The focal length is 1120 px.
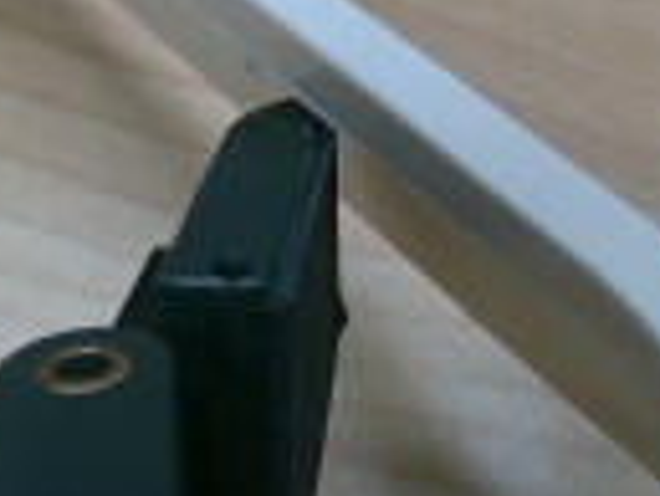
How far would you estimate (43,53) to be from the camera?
15.6 cm

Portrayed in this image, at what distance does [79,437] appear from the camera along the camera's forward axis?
0.07 metres

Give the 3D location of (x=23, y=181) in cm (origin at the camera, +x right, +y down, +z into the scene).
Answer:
(-3.9, -0.9, 14.7)

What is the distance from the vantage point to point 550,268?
87mm

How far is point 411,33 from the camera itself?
156 mm

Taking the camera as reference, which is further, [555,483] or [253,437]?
[555,483]

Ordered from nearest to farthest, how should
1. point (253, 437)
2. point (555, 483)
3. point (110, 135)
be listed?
point (253, 437), point (555, 483), point (110, 135)

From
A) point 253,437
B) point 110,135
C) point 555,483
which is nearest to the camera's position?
point 253,437

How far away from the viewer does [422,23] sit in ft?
0.51

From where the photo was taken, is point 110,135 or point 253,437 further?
point 110,135

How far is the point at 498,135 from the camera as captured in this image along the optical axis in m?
0.09

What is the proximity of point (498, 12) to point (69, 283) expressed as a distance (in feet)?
0.23

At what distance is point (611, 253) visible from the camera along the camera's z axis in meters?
0.08

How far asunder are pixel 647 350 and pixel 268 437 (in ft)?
0.09

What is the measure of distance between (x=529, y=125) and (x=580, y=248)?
0.07 meters

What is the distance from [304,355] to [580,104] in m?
0.08

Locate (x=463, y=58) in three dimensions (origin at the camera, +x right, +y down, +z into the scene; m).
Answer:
(0.019, -0.027, 0.153)

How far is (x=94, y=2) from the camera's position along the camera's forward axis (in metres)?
0.16

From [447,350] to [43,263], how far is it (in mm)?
51

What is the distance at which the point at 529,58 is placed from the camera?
0.502ft

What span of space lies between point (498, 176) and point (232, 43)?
4.5 cm

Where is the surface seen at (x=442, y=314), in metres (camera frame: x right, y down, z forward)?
(0.014, 0.008, 0.132)
